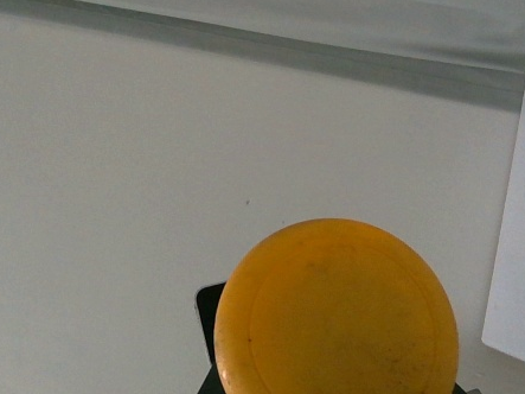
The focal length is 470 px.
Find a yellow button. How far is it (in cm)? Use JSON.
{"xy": [337, 332], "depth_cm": 6.6}
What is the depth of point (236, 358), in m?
0.066
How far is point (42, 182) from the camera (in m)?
0.796
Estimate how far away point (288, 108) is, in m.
0.781
